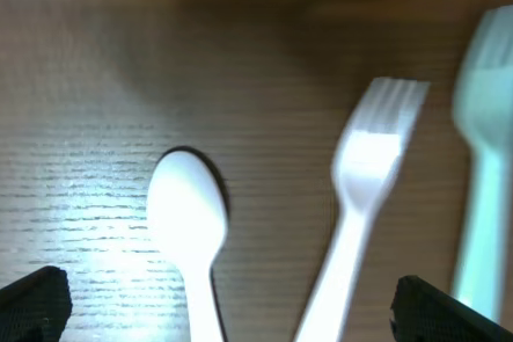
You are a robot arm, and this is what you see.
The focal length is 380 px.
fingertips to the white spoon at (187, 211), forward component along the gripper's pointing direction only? 66 millimetres
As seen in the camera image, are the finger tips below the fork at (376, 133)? yes
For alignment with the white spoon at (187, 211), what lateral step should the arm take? left 18 millimetres
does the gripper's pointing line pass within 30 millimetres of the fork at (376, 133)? no
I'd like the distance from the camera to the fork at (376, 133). 158 millimetres
